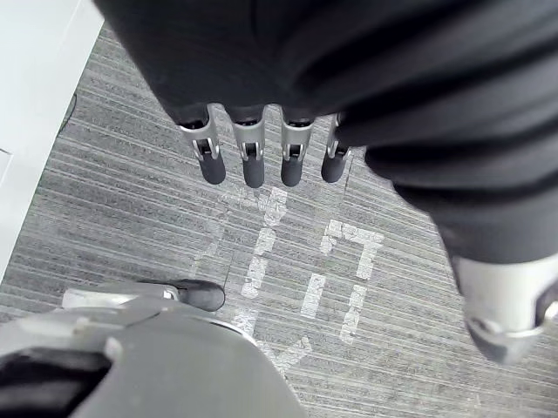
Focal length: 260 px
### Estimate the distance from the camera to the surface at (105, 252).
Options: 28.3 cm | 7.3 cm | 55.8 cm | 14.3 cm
55.8 cm

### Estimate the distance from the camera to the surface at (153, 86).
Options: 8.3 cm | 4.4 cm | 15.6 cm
8.3 cm

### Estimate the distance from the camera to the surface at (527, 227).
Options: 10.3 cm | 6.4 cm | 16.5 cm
6.4 cm

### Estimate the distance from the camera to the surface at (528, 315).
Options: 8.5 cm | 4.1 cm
8.5 cm

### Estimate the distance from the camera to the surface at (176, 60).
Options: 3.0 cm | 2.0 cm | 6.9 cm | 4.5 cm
6.9 cm

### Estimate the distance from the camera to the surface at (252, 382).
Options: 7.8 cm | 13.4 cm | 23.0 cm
13.4 cm

